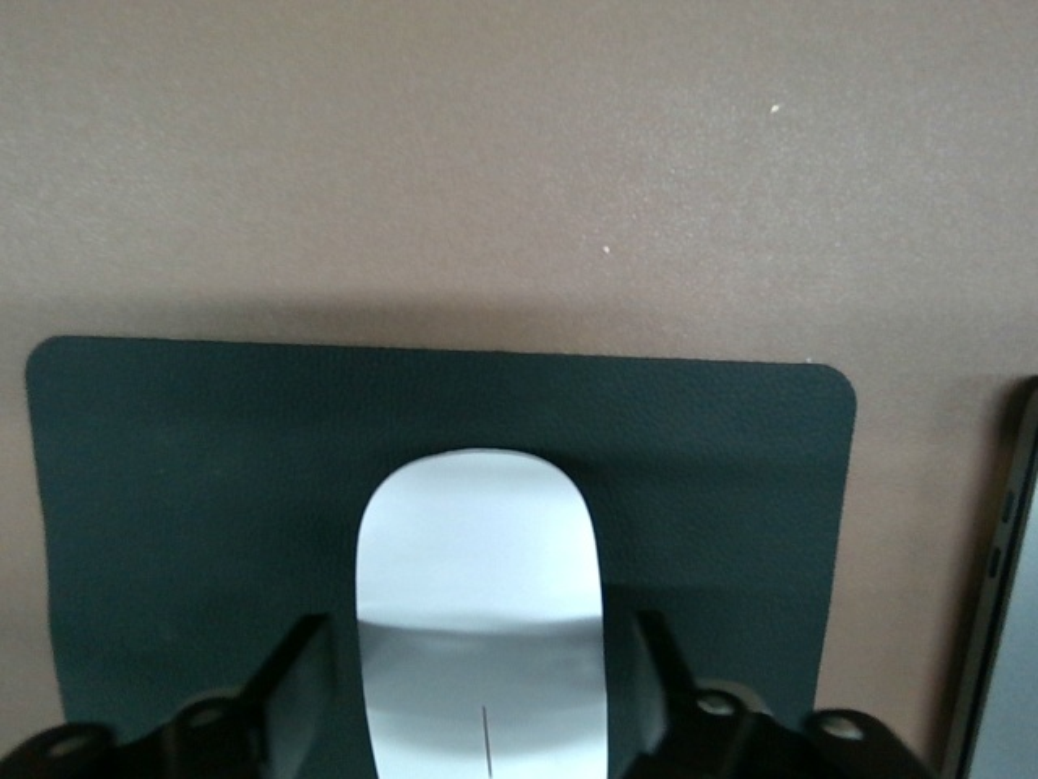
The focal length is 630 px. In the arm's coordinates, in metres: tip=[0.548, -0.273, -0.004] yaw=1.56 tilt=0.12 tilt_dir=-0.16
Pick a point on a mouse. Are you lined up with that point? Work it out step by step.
Mouse: pixel (479, 602)
Spot straight below the gripper: (484, 634)
Error right in the picture ≈ 0.001 m
Error up in the picture ≈ 0.018 m
Picture right, in the arm's axes = (cos(yaw), sin(yaw)) = (cos(1.56), sin(1.56)) = (0.011, 1.000)
Picture up, in the arm's axes = (-sin(yaw), cos(yaw)) = (-1.000, 0.011)
Move = error right × picture right + error up × picture up = 0.001 × (0.011, 1.000) + 0.018 × (-1.000, 0.011) = (-0.018, 0.001) m
Goal = tip + move = (0.548, -0.273) + (-0.018, 0.001) = (0.530, -0.272) m
Distance to move = √((-0.018)² + 0.001²) = 0.018 m
Lined up (within 0.02 m)? 0.018 < 0.02, so yes
